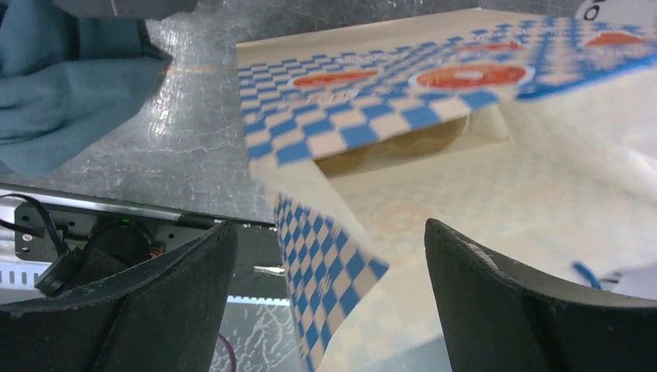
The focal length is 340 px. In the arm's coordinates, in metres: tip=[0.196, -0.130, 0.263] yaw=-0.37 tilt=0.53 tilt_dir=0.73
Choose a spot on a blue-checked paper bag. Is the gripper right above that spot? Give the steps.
Blue-checked paper bag: at (525, 185)
Where the gripper would land: (272, 116)
Gap right in the picture ~ 0.207 m
Gap up in the picture ~ -0.042 m
Picture right, in the arm's axes = (cos(yaw), sin(yaw)) = (cos(-0.37), sin(-0.37)) = (0.932, -0.362)
Picture up, in the arm's axes = (-sin(yaw), cos(yaw)) = (0.362, 0.932)
Move = gap right * picture right + gap up * picture up = 0.207 * (0.932, -0.362) + (-0.042) * (0.362, 0.932) = (0.178, -0.114) m
Target = tip + move = (0.196, -0.130) + (0.178, -0.114) = (0.374, -0.244) m
Length of the move = sqrt(0.178**2 + (-0.114)**2) = 0.211 m
Lined up (within 0.02 m)? 0.211 >= 0.02, so no
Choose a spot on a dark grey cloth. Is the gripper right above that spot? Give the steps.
Dark grey cloth: at (80, 70)
Where the gripper would land: (272, 116)
Gap right in the picture ~ -0.144 m
Gap up in the picture ~ 0.059 m
Picture right, in the arm's axes = (cos(yaw), sin(yaw)) = (cos(-0.37), sin(-0.37)) = (0.932, -0.362)
Picture up, in the arm's axes = (-sin(yaw), cos(yaw)) = (0.362, 0.932)
Move = gap right * picture right + gap up * picture up = -0.144 * (0.932, -0.362) + 0.059 * (0.362, 0.932) = (-0.113, 0.107) m
Target = tip + move = (0.196, -0.130) + (-0.113, 0.107) = (0.083, -0.023) m
Length of the move = sqrt((-0.113)**2 + 0.107**2) = 0.156 m
Lined up (within 0.02 m)? 0.156 >= 0.02, so no
